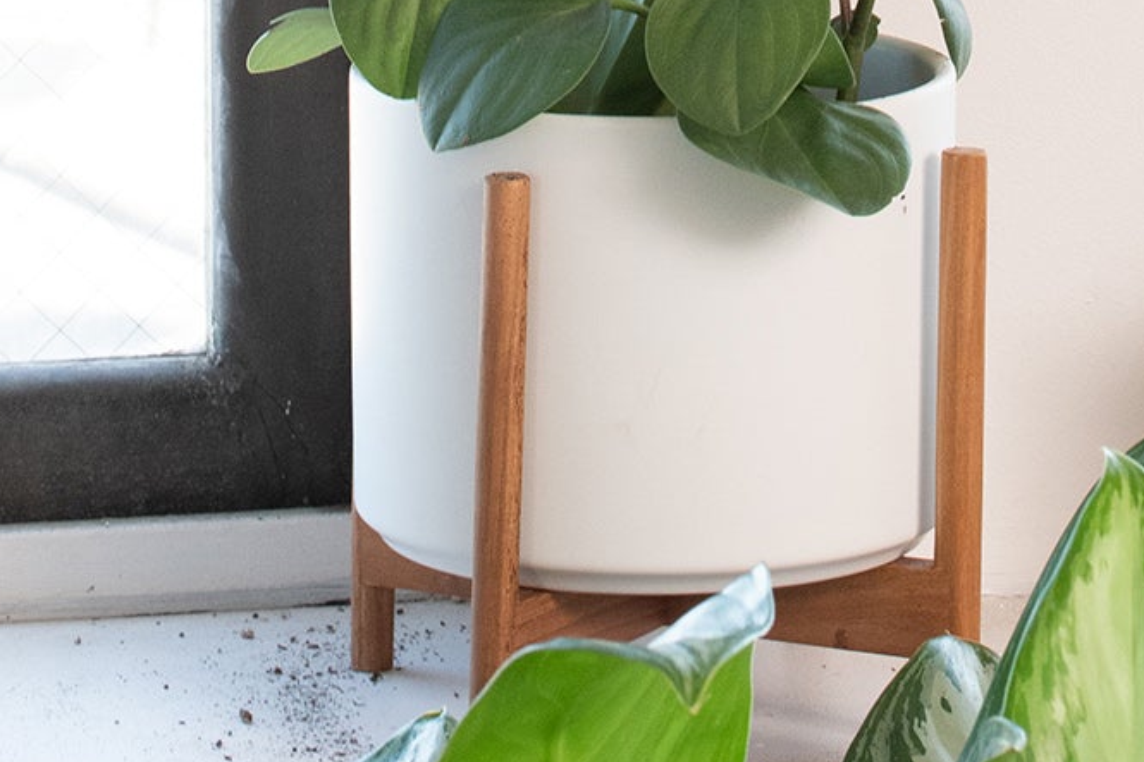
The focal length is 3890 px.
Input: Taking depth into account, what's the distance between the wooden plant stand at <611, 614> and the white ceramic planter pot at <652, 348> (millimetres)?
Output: 126 mm
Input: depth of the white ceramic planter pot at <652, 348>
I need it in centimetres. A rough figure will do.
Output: 160 cm
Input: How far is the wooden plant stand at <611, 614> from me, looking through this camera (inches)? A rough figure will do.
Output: 65 in
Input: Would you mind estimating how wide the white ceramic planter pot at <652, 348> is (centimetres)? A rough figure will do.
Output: 24 cm
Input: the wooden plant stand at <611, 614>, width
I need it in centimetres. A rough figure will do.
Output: 27 cm
